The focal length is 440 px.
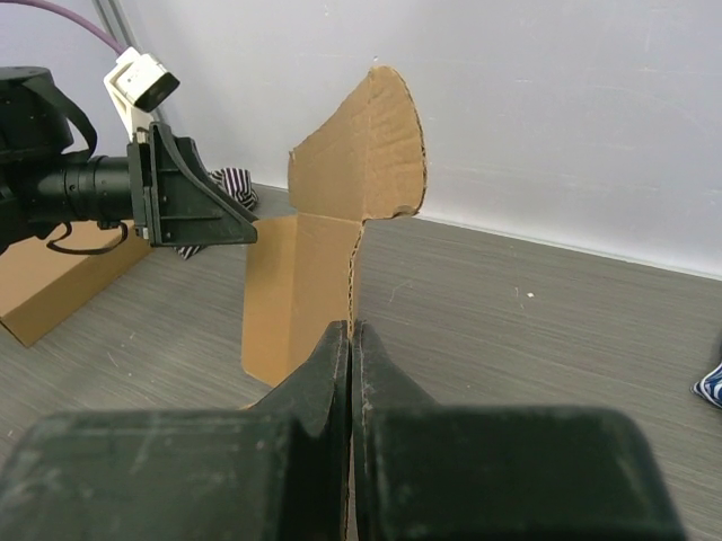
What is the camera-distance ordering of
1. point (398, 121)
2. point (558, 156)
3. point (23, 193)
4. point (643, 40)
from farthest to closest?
point (558, 156), point (643, 40), point (23, 193), point (398, 121)

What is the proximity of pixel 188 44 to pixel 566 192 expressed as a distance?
63.3 centimetres

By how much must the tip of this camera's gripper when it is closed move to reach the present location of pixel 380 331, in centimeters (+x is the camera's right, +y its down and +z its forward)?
(3.4, 5.2, 40.1)

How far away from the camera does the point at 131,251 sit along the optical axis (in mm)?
698

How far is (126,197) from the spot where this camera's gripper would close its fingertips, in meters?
0.285

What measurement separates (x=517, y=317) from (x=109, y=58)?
2.593 feet

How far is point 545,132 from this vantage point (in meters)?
0.552

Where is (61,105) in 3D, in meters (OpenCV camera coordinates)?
(-0.231, -0.134, 0.345)

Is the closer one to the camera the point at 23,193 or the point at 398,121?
the point at 398,121

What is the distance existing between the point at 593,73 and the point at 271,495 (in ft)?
1.903

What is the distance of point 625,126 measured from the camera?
0.507m

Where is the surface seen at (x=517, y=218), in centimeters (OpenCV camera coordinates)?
(23.9, -8.5, 65.0)

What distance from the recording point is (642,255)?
0.589 meters

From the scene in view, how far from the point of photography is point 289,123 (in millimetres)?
732

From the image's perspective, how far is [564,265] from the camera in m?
0.595

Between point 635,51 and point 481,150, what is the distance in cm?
20.2

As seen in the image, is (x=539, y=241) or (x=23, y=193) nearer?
(x=23, y=193)

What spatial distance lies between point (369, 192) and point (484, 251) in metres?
0.494

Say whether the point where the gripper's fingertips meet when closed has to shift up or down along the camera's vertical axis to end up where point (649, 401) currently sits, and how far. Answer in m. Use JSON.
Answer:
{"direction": "down", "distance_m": 0.110}

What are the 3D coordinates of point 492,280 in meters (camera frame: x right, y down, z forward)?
(0.184, 0.006, 0.592)

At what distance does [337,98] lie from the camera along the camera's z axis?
0.657 metres

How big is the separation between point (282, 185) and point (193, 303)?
310 millimetres

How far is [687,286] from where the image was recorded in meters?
0.544

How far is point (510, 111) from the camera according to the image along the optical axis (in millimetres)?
555

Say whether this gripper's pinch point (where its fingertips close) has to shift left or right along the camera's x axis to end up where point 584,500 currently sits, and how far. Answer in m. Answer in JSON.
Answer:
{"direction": "right", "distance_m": 0.018}

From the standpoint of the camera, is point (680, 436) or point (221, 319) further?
point (221, 319)

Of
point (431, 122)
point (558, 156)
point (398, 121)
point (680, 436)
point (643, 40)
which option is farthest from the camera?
point (431, 122)
